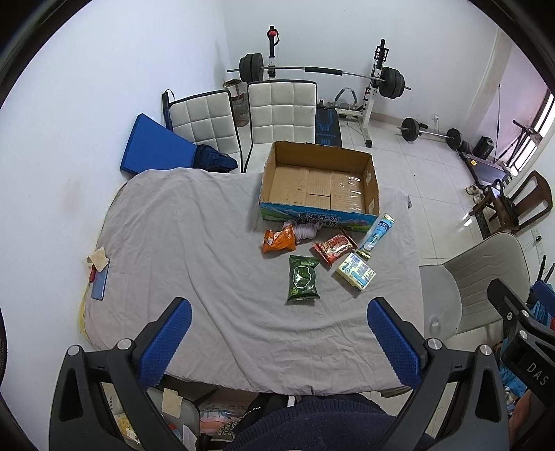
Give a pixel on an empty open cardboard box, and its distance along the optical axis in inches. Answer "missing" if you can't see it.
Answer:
(319, 184), 26.1 in
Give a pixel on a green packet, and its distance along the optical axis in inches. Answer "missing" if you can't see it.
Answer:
(302, 279), 19.9 in
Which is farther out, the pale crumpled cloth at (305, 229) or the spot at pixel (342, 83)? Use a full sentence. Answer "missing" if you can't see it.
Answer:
From the camera's viewpoint, the farther of the pale crumpled cloth at (305, 229) and the spot at pixel (342, 83) is the spot at pixel (342, 83).
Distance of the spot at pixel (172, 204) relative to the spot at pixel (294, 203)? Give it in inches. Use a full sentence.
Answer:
The spot at pixel (294, 203) and the spot at pixel (172, 204) are 14.9 in apart.
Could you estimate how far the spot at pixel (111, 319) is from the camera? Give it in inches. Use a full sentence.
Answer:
In this image, the depth of the spot at pixel (111, 319) is roughly 16.7 in.
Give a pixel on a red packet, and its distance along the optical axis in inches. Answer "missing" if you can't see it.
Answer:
(335, 246), 22.0 in
